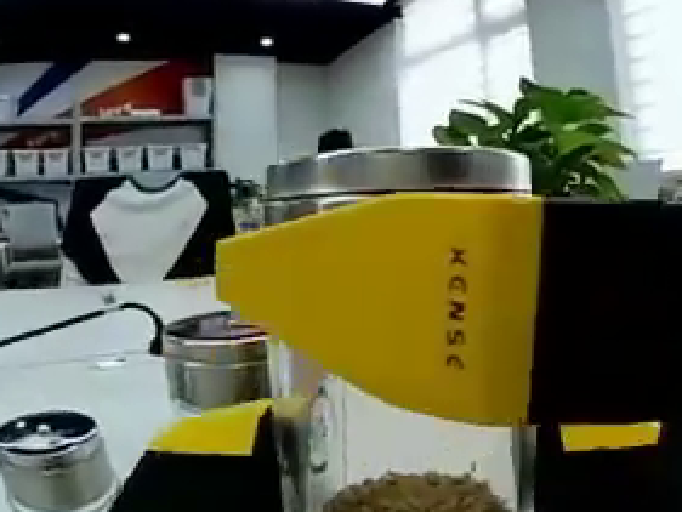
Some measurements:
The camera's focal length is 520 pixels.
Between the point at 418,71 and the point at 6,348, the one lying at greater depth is the point at 418,71.
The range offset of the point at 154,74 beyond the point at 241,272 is 4.91 m.
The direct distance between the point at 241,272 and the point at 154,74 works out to 5.64 m.
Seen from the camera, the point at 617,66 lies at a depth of 2.22 m.
